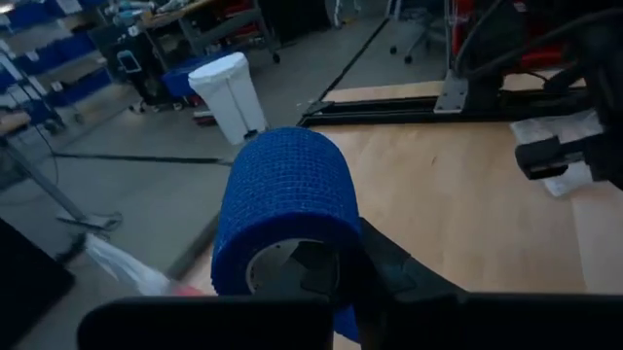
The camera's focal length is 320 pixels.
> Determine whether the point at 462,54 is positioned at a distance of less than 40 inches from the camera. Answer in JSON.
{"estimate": true}
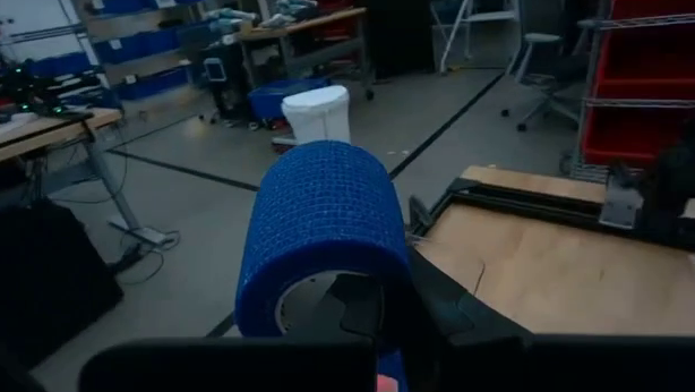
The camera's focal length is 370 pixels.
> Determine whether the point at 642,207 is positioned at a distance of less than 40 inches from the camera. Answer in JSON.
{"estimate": true}
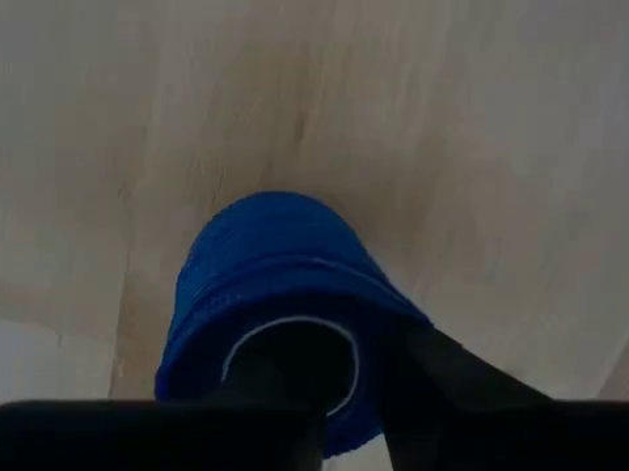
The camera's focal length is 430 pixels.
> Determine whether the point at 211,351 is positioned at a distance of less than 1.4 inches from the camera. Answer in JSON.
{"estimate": false}
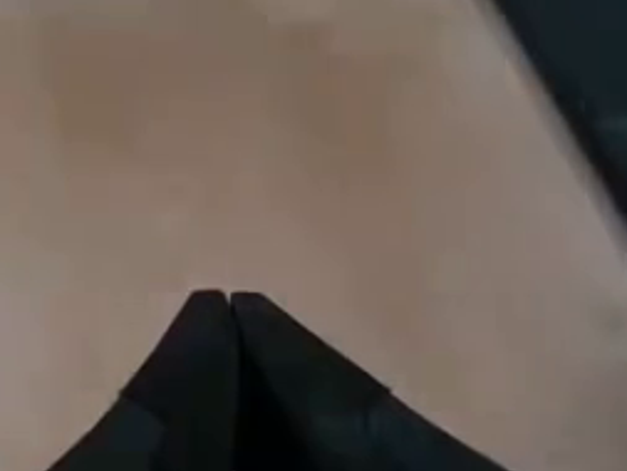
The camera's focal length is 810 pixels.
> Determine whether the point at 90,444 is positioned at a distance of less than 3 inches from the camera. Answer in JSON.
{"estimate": true}
